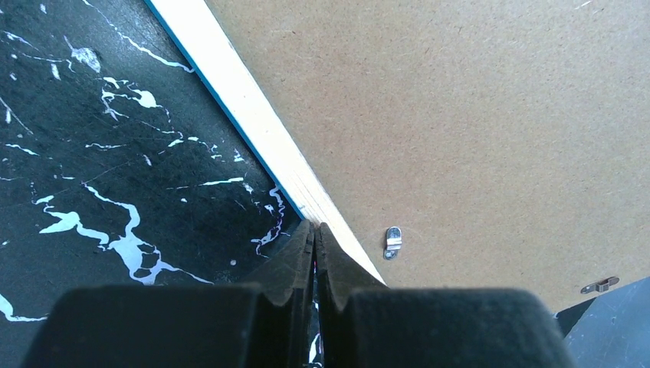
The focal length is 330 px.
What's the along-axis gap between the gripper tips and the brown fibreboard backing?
The along-axis distance from the fingertips to the brown fibreboard backing works out to 5.6 cm.
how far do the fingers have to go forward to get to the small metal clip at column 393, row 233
The forward offset of the small metal clip at column 393, row 233 from the gripper's fingertips along the gripper's axis is 1.8 cm.
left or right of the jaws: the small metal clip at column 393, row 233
Relative to my fingers, the small metal clip at column 393, row 233 is on my right.
